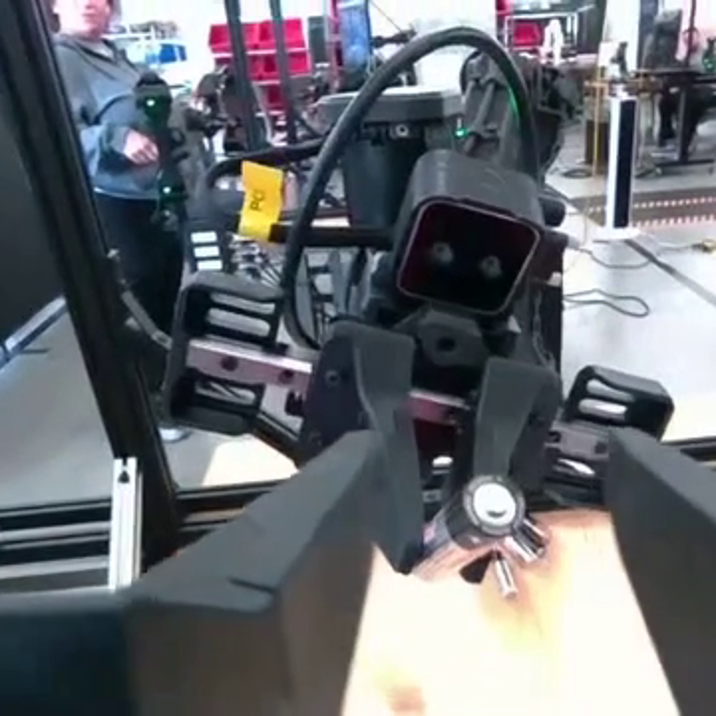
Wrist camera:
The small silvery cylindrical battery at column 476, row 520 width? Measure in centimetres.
1.3cm
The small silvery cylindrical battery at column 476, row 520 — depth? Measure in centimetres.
13.5cm
